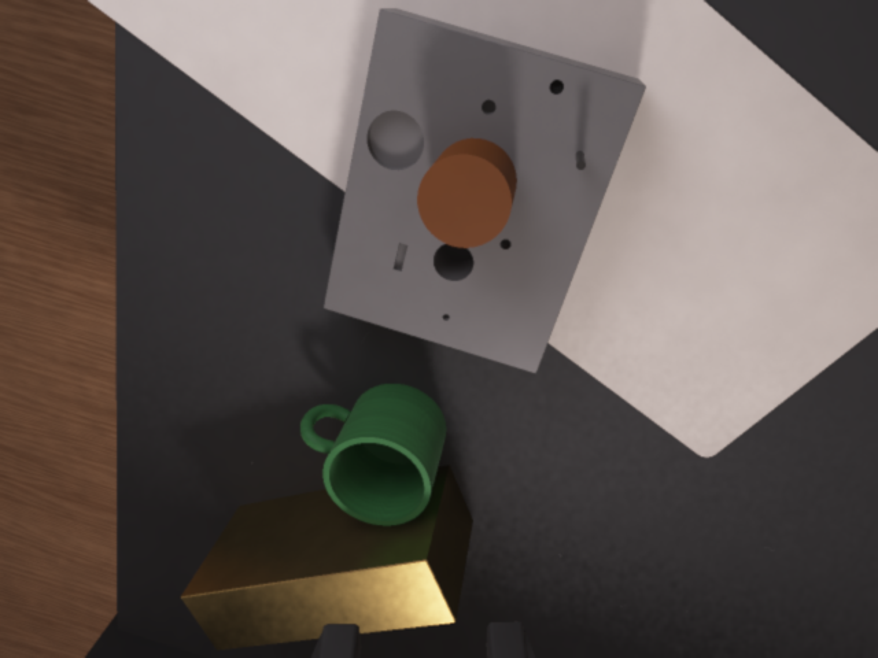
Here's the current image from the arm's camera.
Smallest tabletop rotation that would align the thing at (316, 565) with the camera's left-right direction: 20 degrees
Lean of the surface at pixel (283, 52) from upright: 90 degrees
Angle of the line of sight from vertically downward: 28 degrees
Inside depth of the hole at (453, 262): 4cm
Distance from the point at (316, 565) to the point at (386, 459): 10cm
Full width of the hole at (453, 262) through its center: 3cm
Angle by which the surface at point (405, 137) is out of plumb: 90 degrees
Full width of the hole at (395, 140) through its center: 4cm
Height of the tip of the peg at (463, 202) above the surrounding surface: 5cm
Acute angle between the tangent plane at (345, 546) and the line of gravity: 0 degrees
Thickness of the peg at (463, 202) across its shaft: 5cm
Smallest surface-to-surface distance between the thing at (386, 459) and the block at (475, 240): 7cm
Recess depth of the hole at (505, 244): 1cm
